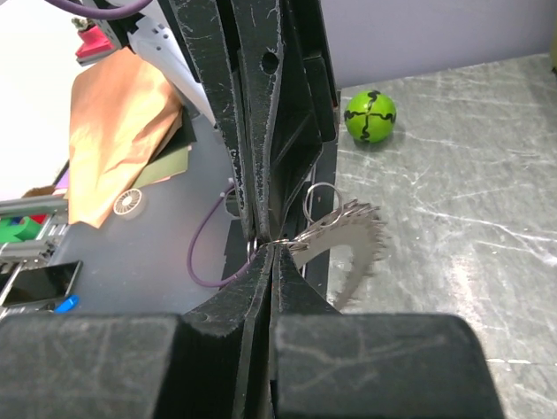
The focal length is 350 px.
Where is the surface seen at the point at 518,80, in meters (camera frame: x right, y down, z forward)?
(0.397, -0.214, 0.559)

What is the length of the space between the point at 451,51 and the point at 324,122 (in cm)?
59.0

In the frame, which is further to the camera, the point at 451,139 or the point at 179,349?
the point at 451,139

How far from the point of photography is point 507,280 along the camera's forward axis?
390 millimetres

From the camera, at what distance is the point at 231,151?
0.16 m

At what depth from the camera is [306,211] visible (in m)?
0.53

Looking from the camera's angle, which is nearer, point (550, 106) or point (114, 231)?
point (550, 106)

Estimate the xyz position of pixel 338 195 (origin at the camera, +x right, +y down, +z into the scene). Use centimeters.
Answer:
(9.2, -2.2, 53.2)

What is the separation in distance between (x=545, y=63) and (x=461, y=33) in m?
0.15

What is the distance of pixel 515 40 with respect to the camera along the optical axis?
60.3cm

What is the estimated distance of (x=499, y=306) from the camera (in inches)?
14.84

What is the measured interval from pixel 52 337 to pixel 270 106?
13.2cm

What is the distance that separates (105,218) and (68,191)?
0.359 feet

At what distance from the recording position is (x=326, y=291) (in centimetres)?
45.5

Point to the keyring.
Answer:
(351, 237)

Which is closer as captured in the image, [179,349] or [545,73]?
[179,349]

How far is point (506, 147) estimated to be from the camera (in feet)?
1.61

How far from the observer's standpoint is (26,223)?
2.402 ft
